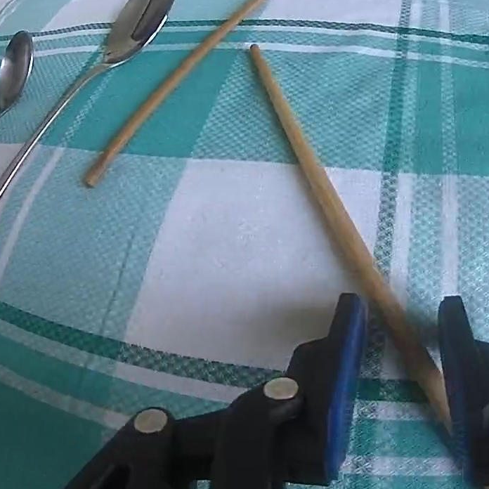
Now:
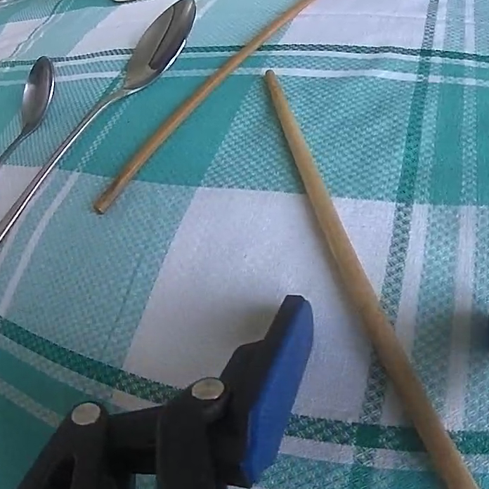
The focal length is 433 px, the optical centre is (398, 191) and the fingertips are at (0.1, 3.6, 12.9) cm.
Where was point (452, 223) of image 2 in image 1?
[435, 191]
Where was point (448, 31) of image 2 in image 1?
[424, 10]
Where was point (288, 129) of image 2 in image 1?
[276, 101]
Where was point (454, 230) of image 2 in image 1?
[437, 197]
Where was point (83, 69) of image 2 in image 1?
[60, 44]
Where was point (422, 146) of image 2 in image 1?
[404, 119]
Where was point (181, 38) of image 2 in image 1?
[163, 12]
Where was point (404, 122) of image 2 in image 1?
[386, 96]
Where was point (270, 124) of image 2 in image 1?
[256, 97]
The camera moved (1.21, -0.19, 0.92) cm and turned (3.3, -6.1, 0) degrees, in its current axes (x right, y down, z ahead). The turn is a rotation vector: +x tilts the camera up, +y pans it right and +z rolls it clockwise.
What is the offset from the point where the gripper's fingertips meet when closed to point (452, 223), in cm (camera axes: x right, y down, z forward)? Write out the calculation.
In image 1: (435, 191)
Lens distortion: small
Corrected for the turn = (435, 191) rotated by (-3.3, 6.1, 0) degrees = (482, 216)
Disparity in x = 482 - 452 = 30 px
Pixels from centre = 482 - 398 = 84 px
Depth = (focal length * move right - pixels from centre * move ahead) / disparity = (433 * 1.21 - 84 * 0.92) / 30 = (523.93 - 77.28) / 30 = 446.65 / 30 = 14.9 cm
Right of the camera = (x - centre x) * depth / focal length = (452 - 398) * 14.9 / 433 = 1.9 cm
Down from the camera = (y - centre y) * depth / focal length = (223 - 191) * 14.9 / 433 = 1.1 cm
Offset = (right, down, depth) - fingertips = (1.9, 1.1, 14.9) - (0.1, 3.6, 12.9) = (1.8, -2.5, 2.0) cm
Would the fingertips close on that exact spot? no
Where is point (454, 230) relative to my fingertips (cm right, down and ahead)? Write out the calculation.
In image 1: (437, 197)
Lens distortion: small
Corrected for the turn = (437, 197) rotated by (-3.3, 6.1, 0) degrees = (484, 222)
Disparity in x = 484 - 454 = 30 px
Pixels from centre = 484 - 398 = 86 px
Depth = (focal length * move right - pixels from centre * move ahead) / disparity = (433 * 1.21 - 86 * 0.92) / 30 = (523.93 - 79.12) / 30 = 444.81 / 30 = 14.8 cm
Right of the camera = (x - centre x) * depth / focal length = (454 - 398) * 14.8 / 433 = 1.9 cm
Down from the camera = (y - centre y) * depth / focal length = (230 - 191) * 14.8 / 433 = 1.3 cm
Offset = (right, down, depth) - fingertips = (1.9, 1.3, 14.8) - (0.1, 3.6, 12.9) = (1.8, -2.3, 1.9) cm
Would the fingertips close on that exact spot? no
